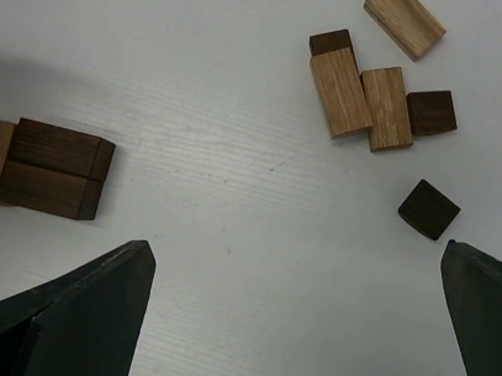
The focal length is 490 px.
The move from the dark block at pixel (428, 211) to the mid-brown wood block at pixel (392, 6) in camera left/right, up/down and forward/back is 2 cm to the left, 15 cm up and 1 cm forward.
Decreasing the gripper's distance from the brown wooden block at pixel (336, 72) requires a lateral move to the right.
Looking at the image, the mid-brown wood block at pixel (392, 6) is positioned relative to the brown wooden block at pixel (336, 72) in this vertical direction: up.
